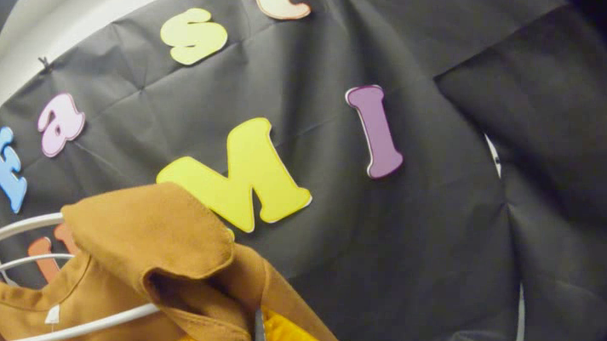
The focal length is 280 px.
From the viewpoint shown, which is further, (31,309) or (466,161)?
(466,161)

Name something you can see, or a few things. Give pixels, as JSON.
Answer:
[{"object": "garment", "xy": [26, 327]}, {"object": "hanger", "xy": [71, 332]}]

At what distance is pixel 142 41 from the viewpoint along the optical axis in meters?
0.693

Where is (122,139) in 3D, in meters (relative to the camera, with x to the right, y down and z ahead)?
(-0.489, -0.112, 0.627)

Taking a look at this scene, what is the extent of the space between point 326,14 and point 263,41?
27.9 cm

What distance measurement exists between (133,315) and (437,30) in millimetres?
1117

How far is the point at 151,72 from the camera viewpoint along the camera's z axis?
68.3 cm

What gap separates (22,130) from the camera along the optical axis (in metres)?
0.552

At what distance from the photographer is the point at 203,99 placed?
697 mm

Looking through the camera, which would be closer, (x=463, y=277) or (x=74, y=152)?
(x=74, y=152)

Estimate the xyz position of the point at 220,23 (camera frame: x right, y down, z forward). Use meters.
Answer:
(-0.236, -0.565, 0.755)

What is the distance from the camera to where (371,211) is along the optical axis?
774 millimetres

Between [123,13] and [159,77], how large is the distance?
445mm

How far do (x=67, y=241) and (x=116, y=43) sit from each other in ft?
2.461

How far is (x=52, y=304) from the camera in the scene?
0.114 meters

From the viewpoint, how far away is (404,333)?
79.3 cm

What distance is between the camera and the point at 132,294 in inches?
4.55
